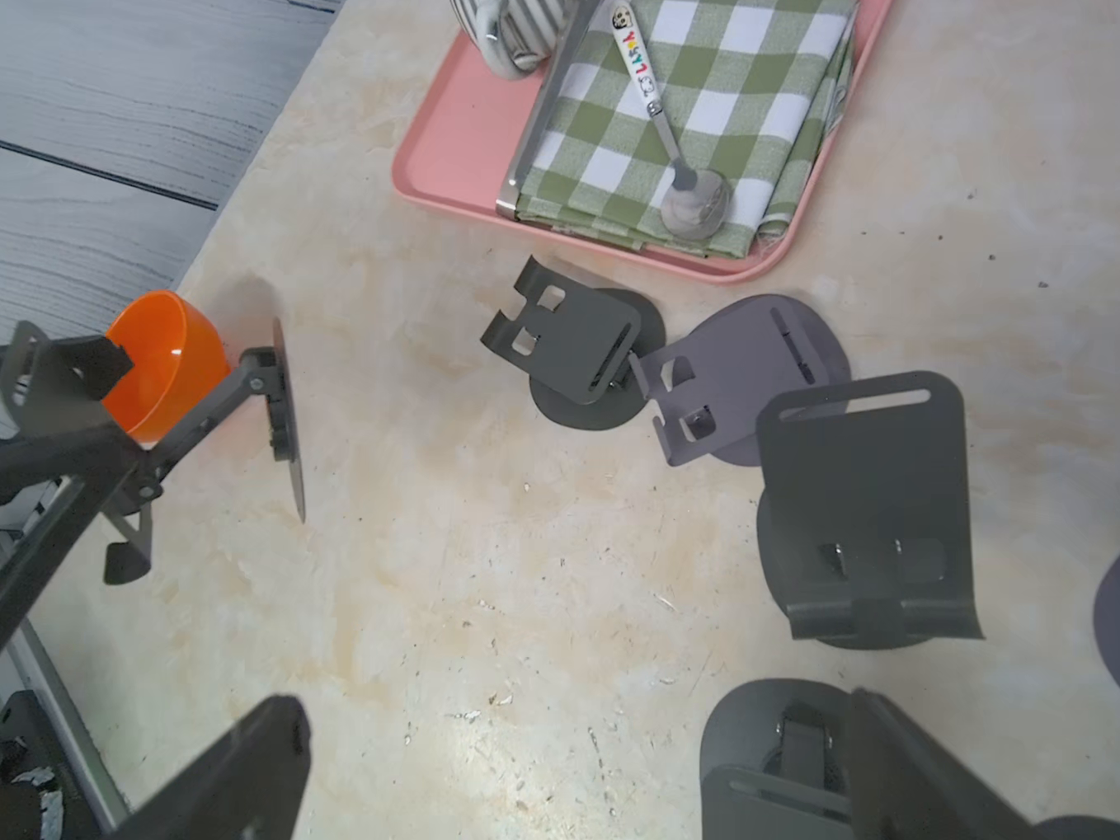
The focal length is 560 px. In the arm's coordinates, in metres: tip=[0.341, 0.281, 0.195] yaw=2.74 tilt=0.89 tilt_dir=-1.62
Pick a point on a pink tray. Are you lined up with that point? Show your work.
Pink tray: pixel (458, 148)
Spot straight below the gripper: (737, 650)
Gap right in the picture: about -0.177 m
Gap up in the picture: about 0.321 m
Picture right, in the arm's axes = (cos(yaw), sin(yaw)) = (cos(2.74), sin(2.74)) = (-0.920, 0.391)
Picture up, in the arm's axes = (-sin(yaw), cos(yaw)) = (-0.391, -0.920)
Move = gap right * picture right + gap up * picture up = -0.177 * (-0.920, 0.391) + 0.321 * (-0.391, -0.920) = (0.037, -0.365) m
New position = tip + move = (0.341, 0.281) + (0.037, -0.365) = (0.378, -0.084) m
Length of the move = sqrt(0.037^2 + (-0.365)^2) = 0.367 m
Lined up (within 0.02 m)? 0.367 >= 0.02, so no
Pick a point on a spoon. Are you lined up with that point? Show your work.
Spoon: pixel (694, 207)
Spot straight below the gripper: (737, 650)
Gap right in the picture: about 0.001 m
Gap up in the picture: about 0.206 m
Picture right, in the arm's axes = (cos(yaw), sin(yaw)) = (cos(2.74), sin(2.74)) = (-0.920, 0.391)
Picture up, in the arm's axes = (-sin(yaw), cos(yaw)) = (-0.391, -0.920)
Move = gap right * picture right + gap up * picture up = 0.001 * (-0.920, 0.391) + 0.206 * (-0.391, -0.920) = (-0.081, -0.189) m
New position = tip + move = (0.341, 0.281) + (-0.081, -0.189) = (0.260, 0.092) m
Length of the move = sqrt((-0.081)^2 + (-0.189)^2) = 0.206 m
Lined up (within 0.02 m)? 0.206 >= 0.02, so no
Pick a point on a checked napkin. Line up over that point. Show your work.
Checked napkin: pixel (749, 45)
Spot straight below the gripper: (737, 650)
Gap right in the picture: about 0.038 m
Gap up in the picture: about 0.306 m
Picture right, in the arm's axes = (cos(yaw), sin(yaw)) = (cos(2.74), sin(2.74)) = (-0.920, 0.391)
Picture up, in the arm's axes = (-sin(yaw), cos(yaw)) = (-0.391, -0.920)
Move = gap right * picture right + gap up * picture up = 0.038 * (-0.920, 0.391) + 0.306 * (-0.391, -0.920) = (-0.155, -0.267) m
New position = tip + move = (0.341, 0.281) + (-0.155, -0.267) = (0.186, 0.014) m
Length of the move = sqrt((-0.155)^2 + (-0.267)^2) = 0.309 m
Already lined up (within 0.02 m)? 0.309 >= 0.02, so no
